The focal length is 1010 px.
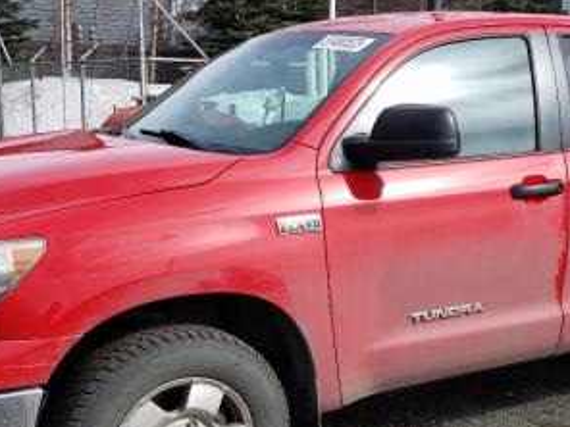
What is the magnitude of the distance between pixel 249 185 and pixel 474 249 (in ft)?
3.17

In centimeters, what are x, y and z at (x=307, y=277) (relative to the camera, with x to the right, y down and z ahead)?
(8, 22, 351)

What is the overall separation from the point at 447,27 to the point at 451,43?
0.07 meters

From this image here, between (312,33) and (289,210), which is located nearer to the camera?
(289,210)

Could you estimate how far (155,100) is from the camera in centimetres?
475

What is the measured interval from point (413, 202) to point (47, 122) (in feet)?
55.3

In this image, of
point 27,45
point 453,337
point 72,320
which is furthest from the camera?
point 27,45

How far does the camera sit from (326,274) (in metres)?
3.55

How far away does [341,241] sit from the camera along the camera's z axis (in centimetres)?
357

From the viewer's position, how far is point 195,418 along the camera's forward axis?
10.9ft

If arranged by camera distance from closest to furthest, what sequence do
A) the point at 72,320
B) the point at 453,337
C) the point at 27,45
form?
the point at 72,320, the point at 453,337, the point at 27,45

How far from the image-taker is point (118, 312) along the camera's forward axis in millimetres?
3213

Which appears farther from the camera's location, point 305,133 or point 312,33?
point 312,33

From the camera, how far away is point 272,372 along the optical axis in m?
3.47

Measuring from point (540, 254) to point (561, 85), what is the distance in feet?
2.44

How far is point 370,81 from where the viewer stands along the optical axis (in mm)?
3782

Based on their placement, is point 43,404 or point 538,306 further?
point 538,306

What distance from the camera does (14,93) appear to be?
20075mm

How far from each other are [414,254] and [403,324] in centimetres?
27

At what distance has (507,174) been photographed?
395 cm

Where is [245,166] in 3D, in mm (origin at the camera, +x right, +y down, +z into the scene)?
(-131, -159, 3509)

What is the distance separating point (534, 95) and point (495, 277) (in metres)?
0.80

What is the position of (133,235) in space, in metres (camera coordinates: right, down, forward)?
(-0.47, 0.07, 3.22)
